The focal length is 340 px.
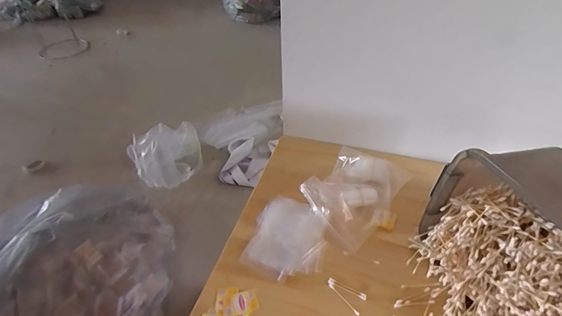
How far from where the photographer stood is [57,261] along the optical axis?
3.442 ft

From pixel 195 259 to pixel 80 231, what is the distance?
0.40m

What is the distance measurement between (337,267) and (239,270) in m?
0.19

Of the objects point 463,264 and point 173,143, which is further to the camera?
point 173,143

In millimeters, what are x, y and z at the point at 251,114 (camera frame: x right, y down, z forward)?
(-174, -256, 1960)

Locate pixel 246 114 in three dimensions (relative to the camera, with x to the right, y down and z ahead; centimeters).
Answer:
(-19.8, -25.0, 194.0)

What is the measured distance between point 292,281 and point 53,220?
2.753ft

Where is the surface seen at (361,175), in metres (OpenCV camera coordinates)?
(0.192, 0.042, 0.803)

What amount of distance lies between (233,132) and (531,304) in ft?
4.76

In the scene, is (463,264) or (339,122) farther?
(339,122)

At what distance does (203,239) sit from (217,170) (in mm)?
360

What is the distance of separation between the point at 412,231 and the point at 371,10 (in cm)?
51.5

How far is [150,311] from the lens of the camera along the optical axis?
108.3 centimetres

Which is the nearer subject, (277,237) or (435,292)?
(435,292)

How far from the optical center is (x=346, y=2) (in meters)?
0.78

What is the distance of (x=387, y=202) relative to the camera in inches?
29.31

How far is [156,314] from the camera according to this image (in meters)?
1.10

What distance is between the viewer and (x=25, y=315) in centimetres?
104.2

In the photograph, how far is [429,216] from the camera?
2.159ft

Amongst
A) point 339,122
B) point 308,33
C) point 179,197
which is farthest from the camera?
point 179,197

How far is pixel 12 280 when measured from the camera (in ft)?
3.39

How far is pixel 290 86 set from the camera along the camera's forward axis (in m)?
0.86

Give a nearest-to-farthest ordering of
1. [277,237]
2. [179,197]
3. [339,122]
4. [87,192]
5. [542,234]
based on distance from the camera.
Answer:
[542,234], [277,237], [339,122], [87,192], [179,197]
